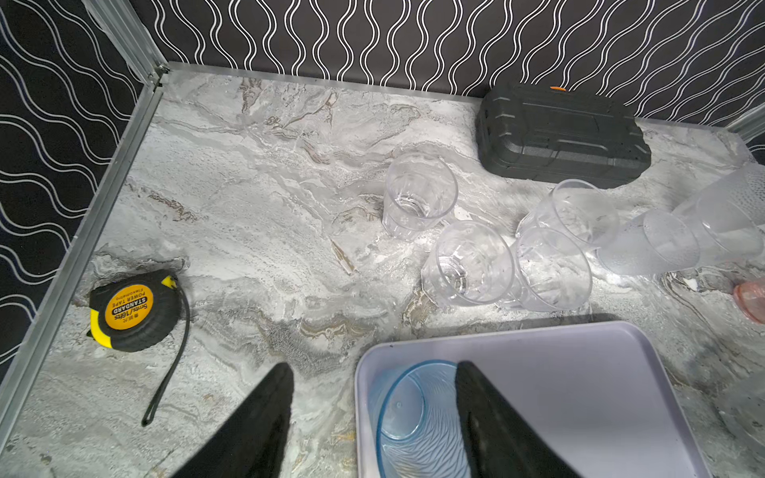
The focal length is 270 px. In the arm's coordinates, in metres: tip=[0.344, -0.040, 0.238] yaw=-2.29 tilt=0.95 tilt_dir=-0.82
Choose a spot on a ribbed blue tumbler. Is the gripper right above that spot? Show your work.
Ribbed blue tumbler: pixel (413, 422)
Going straight down, the gripper lands at: (347, 373)
Error right in the image ≈ 0.071 m
Error up in the image ≈ -0.042 m
Image right, in the arm's axes = (cos(yaw), sin(yaw)) = (cos(-2.29), sin(-2.29)) = (-0.659, -0.752)
Image up, in the arm's axes = (-sin(yaw), cos(yaw)) = (0.752, -0.659)
Move = error right × image right + error up × image up = 0.071 × (-0.659, -0.752) + (-0.042) × (0.752, -0.659) = (-0.078, -0.026) m
New position = tip + move = (0.344, -0.040) + (-0.078, -0.026) = (0.266, -0.066) m
Distance to move = √((-0.078)² + (-0.026)²) = 0.082 m
Lined up (within 0.02 m)? 0.082 ≥ 0.02, so no
